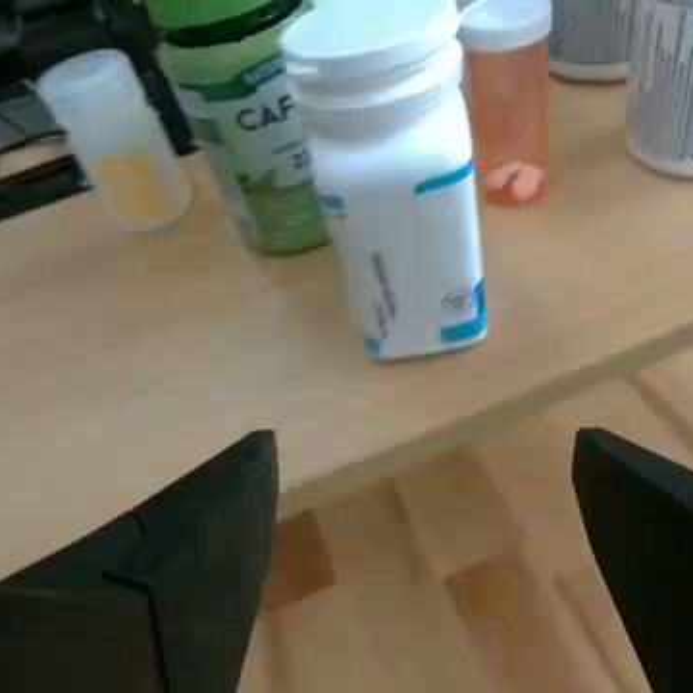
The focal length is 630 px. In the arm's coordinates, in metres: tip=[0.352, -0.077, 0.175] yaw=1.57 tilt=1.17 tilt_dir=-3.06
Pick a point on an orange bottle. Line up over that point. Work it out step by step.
Orange bottle: at (505, 97)
Going straight down, the gripper lands at: (458, 554)
Offset right in the picture ≈ 0.030 m
Offset up in the picture ≈ 0.120 m
Picture right, in the arm's axes = (cos(yaw), sin(yaw)) = (cos(1.57), sin(1.57)) = (0.001, 1.000)
Picture up, in the arm's axes = (-sin(yaw), cos(yaw)) = (-1.000, 0.001)
Move = offset right × picture right + offset up × picture up = 0.030 × (0.001, 1.000) + 0.120 × (-1.000, 0.001) = (-0.120, 0.030) m
Target = tip + move = (0.352, -0.077) + (-0.120, 0.030) = (0.232, -0.047) m
Length of the move = √((-0.120)² + 0.030²) = 0.124 m
Lined up already (within 0.02 m)? 0.124 ≥ 0.02, so no
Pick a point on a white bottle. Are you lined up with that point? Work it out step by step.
White bottle: at (403, 193)
Going straight down, the gripper lands at: (458, 554)
Offset right in the picture ≈ -0.001 m
Offset up in the picture ≈ 0.058 m
Picture right, in the arm's axes = (cos(yaw), sin(yaw)) = (cos(1.57), sin(1.57)) = (0.001, 1.000)
Picture up, in the arm's axes = (-sin(yaw), cos(yaw)) = (-1.000, 0.001)
Move = offset right × picture right + offset up × picture up = -0.001 × (0.001, 1.000) + 0.058 × (-1.000, 0.001) = (-0.058, -0.001) m
Target = tip + move = (0.352, -0.077) + (-0.058, -0.001) = (0.294, -0.078) m
Length of the move = √((-0.058)² + (-0.001)²) = 0.058 m
Lined up (within 0.02 m)? 0.058 ≥ 0.02, so no
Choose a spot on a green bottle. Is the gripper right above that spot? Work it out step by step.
Green bottle: at (237, 126)
Going straight down, the gripper lands at: (458, 554)
Offset right in the picture ≈ -0.049 m
Offset up in the picture ≈ 0.112 m
Picture right, in the arm's axes = (cos(yaw), sin(yaw)) = (cos(1.57), sin(1.57)) = (0.001, 1.000)
Picture up, in the arm's axes = (-sin(yaw), cos(yaw)) = (-1.000, 0.001)
Move = offset right × picture right + offset up × picture up = -0.049 × (0.001, 1.000) + 0.112 × (-1.000, 0.001) = (-0.112, -0.049) m
Target = tip + move = (0.352, -0.077) + (-0.112, -0.049) = (0.240, -0.126) m
Length of the move = √((-0.112)² + (-0.049)²) = 0.122 m
Lined up (within 0.02 m)? 0.122 ≥ 0.02, so no
